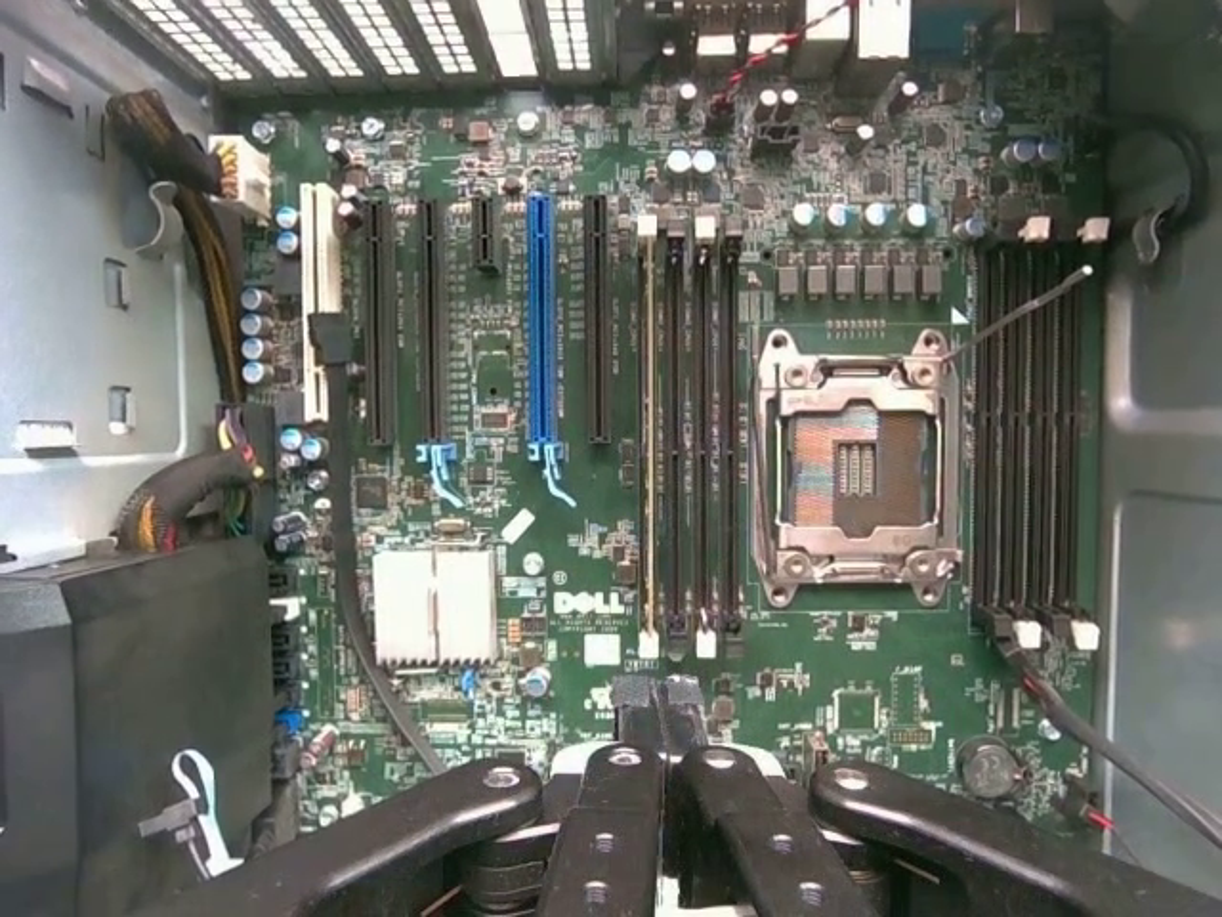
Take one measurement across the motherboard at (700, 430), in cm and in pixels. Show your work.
Physical size ~ 30.6 cm
Edge pixels: (282, 437), (1097, 425)
Size in pixels = sqrt((1097 - 282)**2 + (437 - 425)**2) = 815 px
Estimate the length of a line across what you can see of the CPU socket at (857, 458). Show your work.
Physical size ~ 8.5 cm
Edge pixels: (857, 356), (857, 583)
Size in pixels = 583 - 356 = 227 px
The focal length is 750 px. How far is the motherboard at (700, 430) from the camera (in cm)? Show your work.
Distance = focal length * physical size / size in pixels = 750 * 30.6 / 815 = 28.2 cm
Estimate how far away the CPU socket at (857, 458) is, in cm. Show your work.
Distance = focal length * physical size / size in pixels = 750 * 8.5 / 227 = 28.1 cm
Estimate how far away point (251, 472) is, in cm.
23.9
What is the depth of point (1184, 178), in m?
0.242
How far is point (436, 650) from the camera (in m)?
0.283
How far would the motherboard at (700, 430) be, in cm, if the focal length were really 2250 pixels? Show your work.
Distance = focal length * physical size / size in pixels = 2250 * 30.6 / 815 = 84.5 cm
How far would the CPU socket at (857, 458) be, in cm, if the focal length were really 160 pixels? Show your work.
Distance = focal length * physical size / size in pixels = 160 * 8.5 / 227 = 6.0 cm
